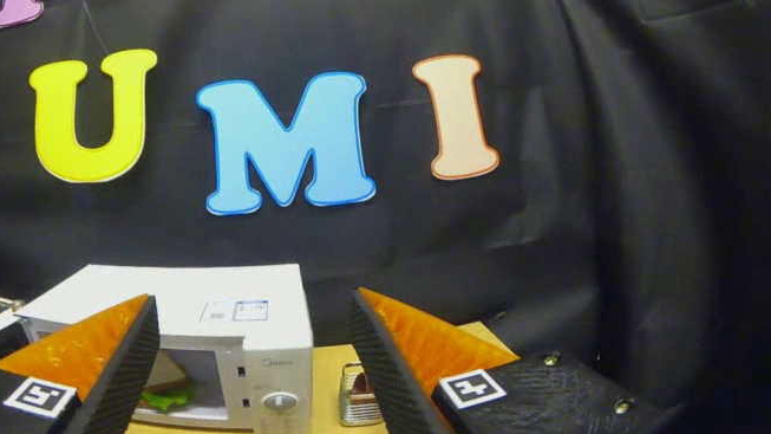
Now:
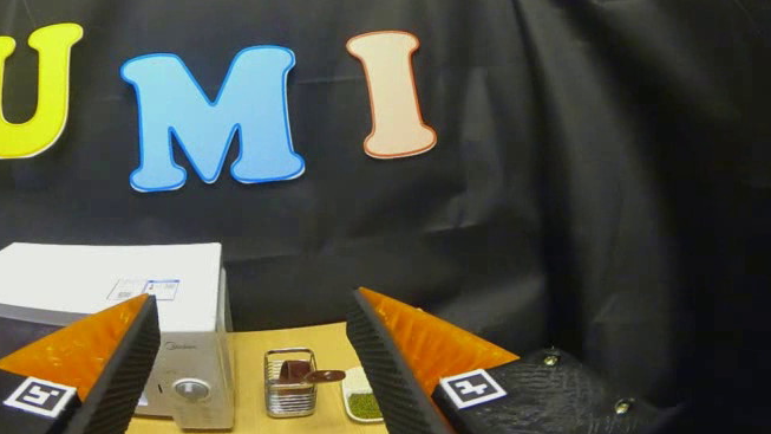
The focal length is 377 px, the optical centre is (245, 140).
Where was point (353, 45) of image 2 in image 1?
[419, 70]
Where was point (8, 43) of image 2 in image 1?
[80, 67]
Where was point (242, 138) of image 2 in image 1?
[316, 163]
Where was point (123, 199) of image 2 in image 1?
[199, 221]
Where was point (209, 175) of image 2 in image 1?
[284, 198]
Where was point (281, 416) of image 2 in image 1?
[353, 425]
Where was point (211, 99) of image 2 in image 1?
[286, 125]
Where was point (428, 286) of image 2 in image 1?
[490, 300]
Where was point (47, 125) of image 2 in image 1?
[124, 150]
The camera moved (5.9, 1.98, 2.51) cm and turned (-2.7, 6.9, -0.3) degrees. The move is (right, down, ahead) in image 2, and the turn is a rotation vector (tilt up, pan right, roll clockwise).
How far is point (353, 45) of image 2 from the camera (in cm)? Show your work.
In image 1: (419, 70)
Lens distortion: too large to triangulate
Estimated depth ≈ 75.0 cm
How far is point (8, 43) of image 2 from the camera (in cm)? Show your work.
In image 1: (80, 67)
Lens distortion: too large to triangulate
Estimated depth ≈ 66.5 cm
